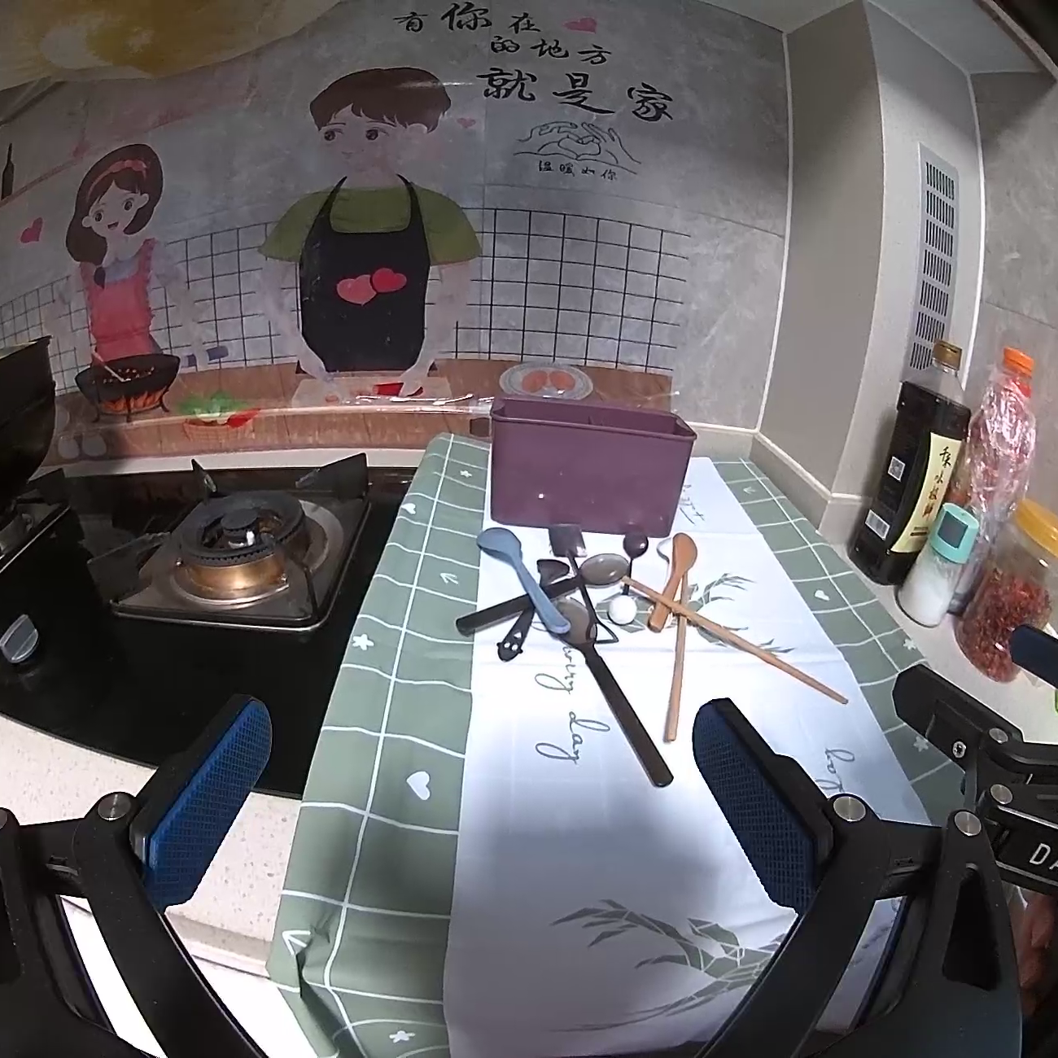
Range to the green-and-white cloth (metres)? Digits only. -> 0.258
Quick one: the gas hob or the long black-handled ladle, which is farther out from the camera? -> gas hob
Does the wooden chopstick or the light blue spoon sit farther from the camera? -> light blue spoon
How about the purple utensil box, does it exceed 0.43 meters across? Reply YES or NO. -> NO
